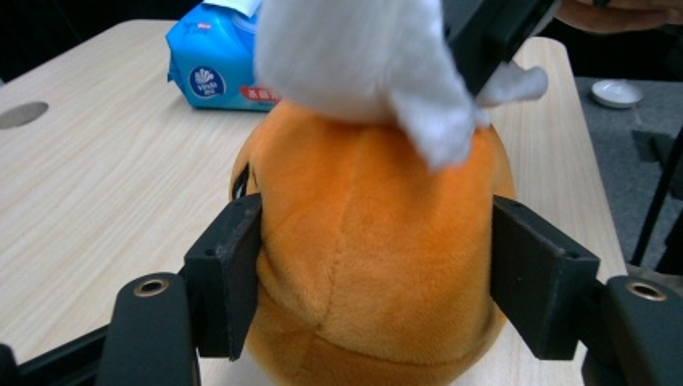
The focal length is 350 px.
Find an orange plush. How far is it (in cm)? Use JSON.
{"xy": [377, 314], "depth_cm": 7.2}
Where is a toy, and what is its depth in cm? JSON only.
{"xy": [371, 164], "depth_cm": 7.8}
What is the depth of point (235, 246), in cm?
7.0
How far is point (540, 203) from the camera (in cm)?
22.2
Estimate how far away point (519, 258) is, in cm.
7.8
